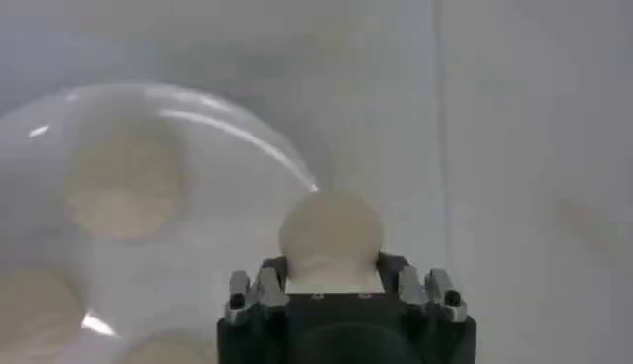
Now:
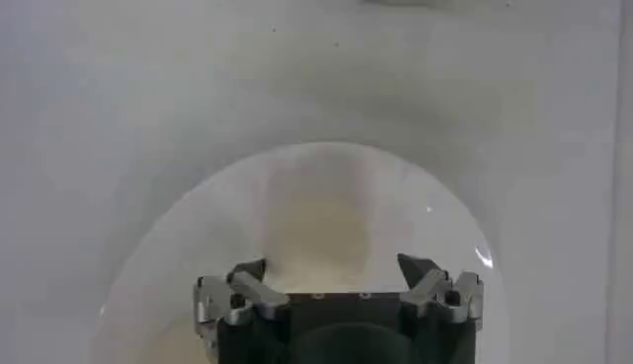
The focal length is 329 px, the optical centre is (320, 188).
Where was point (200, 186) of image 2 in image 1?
out of view
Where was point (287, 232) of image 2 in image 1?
[91, 172]
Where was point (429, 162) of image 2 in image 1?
[240, 94]
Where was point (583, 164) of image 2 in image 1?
[399, 86]
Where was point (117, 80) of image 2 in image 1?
out of view
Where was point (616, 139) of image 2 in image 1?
[428, 61]
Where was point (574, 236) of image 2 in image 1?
[397, 151]
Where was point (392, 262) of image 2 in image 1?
[211, 190]
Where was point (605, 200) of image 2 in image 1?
[424, 116]
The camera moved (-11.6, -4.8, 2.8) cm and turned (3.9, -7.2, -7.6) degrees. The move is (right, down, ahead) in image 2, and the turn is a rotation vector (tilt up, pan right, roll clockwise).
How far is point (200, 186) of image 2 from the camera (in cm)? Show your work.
Same point in image 1: out of view, so can't triangulate
Estimated depth ≈ 22.4 cm
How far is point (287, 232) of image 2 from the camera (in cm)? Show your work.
Same point in image 1: (91, 172)
Lens distortion: small
Without the rotation = (91, 172) rotated by (-3.9, 7.2, 7.6) degrees = (151, 169)
Shift in x = 151 - 287 = -136 px
Pixels from centre = 151 - 320 = -169 px
Depth = (focal length · move right - pixels from centre · move ahead) / shift = (329 · (-11.6) - (-169) · 2.8) / (-136) = (-3816.4 - (-473.2)) / (-136) = -3343.2 / (-136) = 24.6 cm
